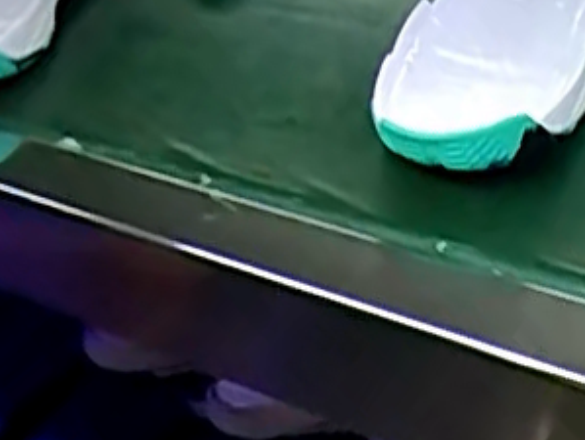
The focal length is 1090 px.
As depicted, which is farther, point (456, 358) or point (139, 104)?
point (456, 358)

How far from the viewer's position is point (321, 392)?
0.906 m

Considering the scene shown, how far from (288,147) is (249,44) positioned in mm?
119

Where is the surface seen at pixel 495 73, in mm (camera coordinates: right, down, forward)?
(93, -67, 496)

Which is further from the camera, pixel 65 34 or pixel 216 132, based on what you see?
pixel 65 34

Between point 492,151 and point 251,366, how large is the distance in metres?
0.509

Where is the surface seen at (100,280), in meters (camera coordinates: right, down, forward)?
(-0.227, 0.072, 1.324)

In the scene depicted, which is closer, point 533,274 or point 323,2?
point 533,274

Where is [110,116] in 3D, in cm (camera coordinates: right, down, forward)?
(-9.2, -5.3, 56.7)

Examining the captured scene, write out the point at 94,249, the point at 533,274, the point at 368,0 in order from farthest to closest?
the point at 94,249, the point at 368,0, the point at 533,274

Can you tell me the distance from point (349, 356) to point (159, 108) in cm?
39.8

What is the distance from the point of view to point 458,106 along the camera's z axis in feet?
1.565

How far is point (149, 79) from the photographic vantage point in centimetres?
59.0

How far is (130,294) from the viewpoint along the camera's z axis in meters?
1.354

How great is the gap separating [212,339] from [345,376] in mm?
134

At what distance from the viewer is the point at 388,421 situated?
93.1 centimetres

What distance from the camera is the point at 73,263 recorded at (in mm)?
1283

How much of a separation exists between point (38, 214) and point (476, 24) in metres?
0.762

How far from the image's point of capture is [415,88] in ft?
1.579

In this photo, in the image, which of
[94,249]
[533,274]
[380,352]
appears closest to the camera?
[533,274]

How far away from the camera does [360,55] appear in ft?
1.879

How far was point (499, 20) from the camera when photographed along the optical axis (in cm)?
51.6

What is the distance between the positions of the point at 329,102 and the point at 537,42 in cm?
10.4
